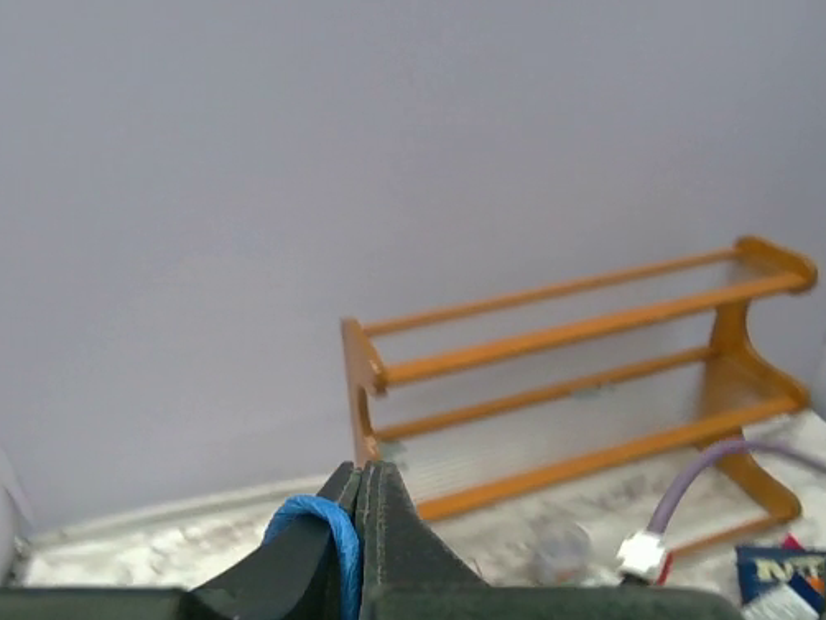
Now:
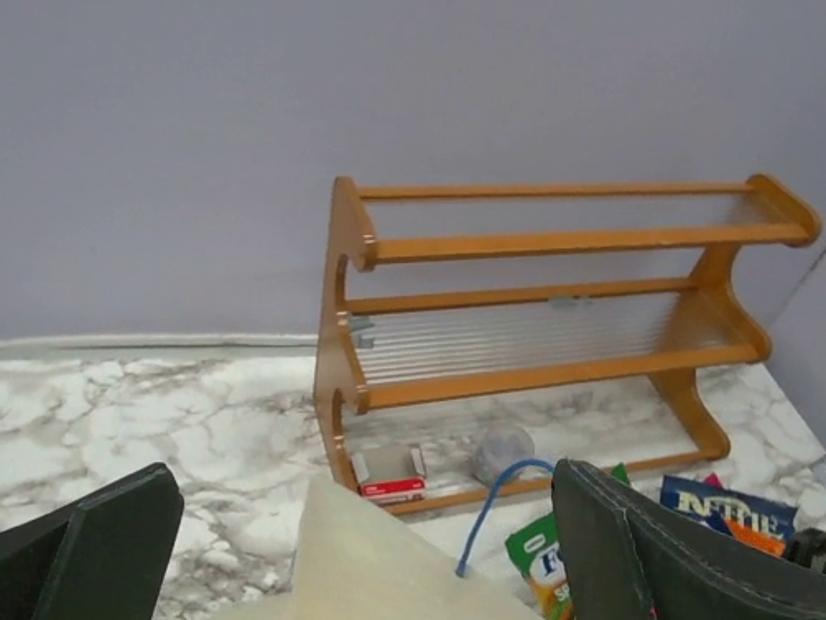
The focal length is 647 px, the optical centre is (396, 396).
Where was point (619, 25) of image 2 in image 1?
[572, 140]
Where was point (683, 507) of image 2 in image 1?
[761, 575]
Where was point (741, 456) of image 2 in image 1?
[818, 513]
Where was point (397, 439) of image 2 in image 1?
hidden
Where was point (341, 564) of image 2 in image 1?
out of view
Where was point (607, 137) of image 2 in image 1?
[591, 235]
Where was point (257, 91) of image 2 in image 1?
[266, 263]
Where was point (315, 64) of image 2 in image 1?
[311, 231]
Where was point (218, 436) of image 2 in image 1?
hidden
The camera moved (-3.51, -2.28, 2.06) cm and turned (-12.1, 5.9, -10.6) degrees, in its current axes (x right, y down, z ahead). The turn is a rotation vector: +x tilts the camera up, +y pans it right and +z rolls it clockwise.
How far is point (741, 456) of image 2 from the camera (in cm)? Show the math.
In image 1: (818, 513)
Lens distortion: small
With the camera's turn undone = (818, 513) rotated by (12.1, -5.9, 10.6) degrees = (706, 437)
Disparity in x = 706 - 741 = -35 px
Pixels from centre = 706 - 396 = 310 px
Depth = (focal length × move right - pixels from centre × move ahead) / disparity = (647 × (-3.51) - 310 × 2.06) / (-35) = (-2270.97 - 638.6) / (-35) = -2909.57 / (-35) = 83.1 cm
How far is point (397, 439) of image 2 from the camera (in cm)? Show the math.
In image 1: hidden, so can't triangulate
Estimated depth ≈ 76.5 cm
